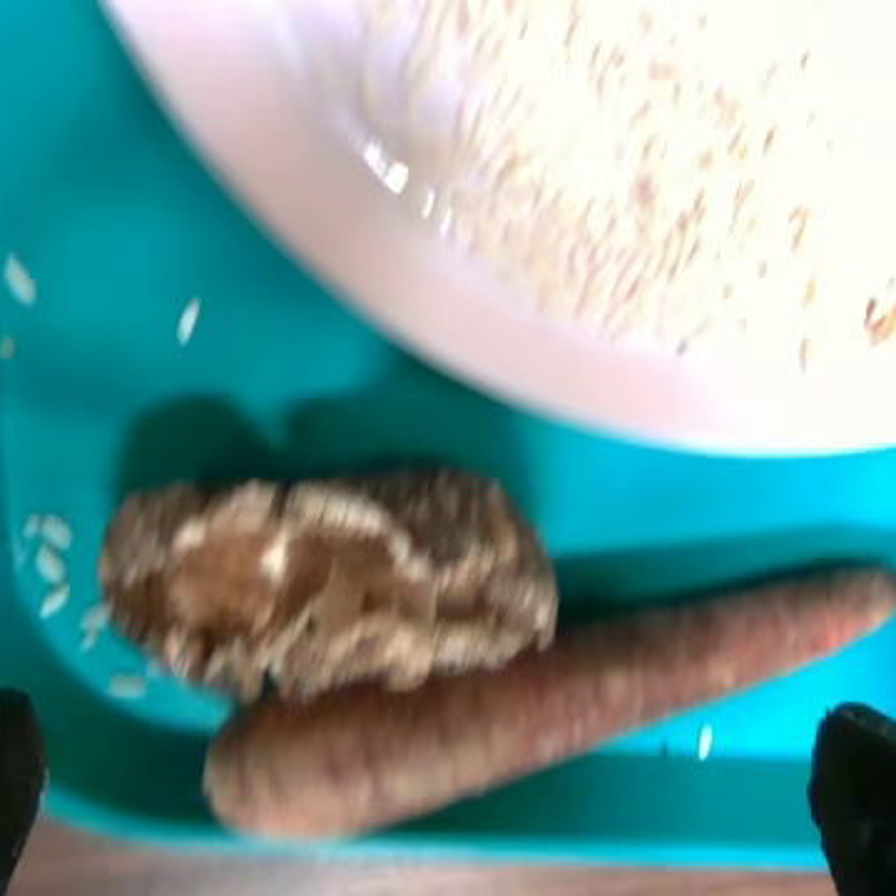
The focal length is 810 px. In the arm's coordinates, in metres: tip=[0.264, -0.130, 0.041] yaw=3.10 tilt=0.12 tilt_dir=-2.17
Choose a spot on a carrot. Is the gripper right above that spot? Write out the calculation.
Carrot: at (342, 762)
Where the gripper would land: (413, 628)
Error right in the picture ≈ -0.011 m
Error up in the picture ≈ -0.025 m
Picture right, in the arm's axes = (cos(yaw), sin(yaw)) = (cos(3.10), sin(3.10)) = (-0.999, 0.042)
Picture up, in the arm's axes = (-sin(yaw), cos(yaw)) = (-0.042, -0.999)
Move = error right · picture right + error up · picture up = -0.011 · (-0.999, 0.042) + (-0.025) · (-0.042, -0.999) = (0.012, 0.025) m
Goal = tip + move = (0.264, -0.130) + (0.012, 0.025) = (0.276, -0.105) m
Length of the move = √(0.012² + 0.025²) = 0.028 m
Lined up (within 0.02 m)? 0.028 ≥ 0.02, so no
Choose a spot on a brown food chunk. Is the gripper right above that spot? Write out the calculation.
Brown food chunk: at (319, 583)
Where the gripper would land: (413, 628)
Error right in the picture ≈ -0.014 m
Error up in the picture ≈ 0.003 m
Picture right, in the arm's axes = (cos(yaw), sin(yaw)) = (cos(3.10), sin(3.10)) = (-0.999, 0.042)
Picture up, in the arm's axes = (-sin(yaw), cos(yaw)) = (-0.042, -0.999)
Move = error right · picture right + error up · picture up = -0.014 · (-0.999, 0.042) + 0.003 · (-0.042, -0.999) = (0.014, -0.004) m
Goal = tip + move = (0.264, -0.130) + (0.014, -0.004) = (0.278, -0.134) m
Length of the move = √(0.014² + (-0.004)²) = 0.015 m
Lined up (within 0.02 m)? 0.015 < 0.02, so yes
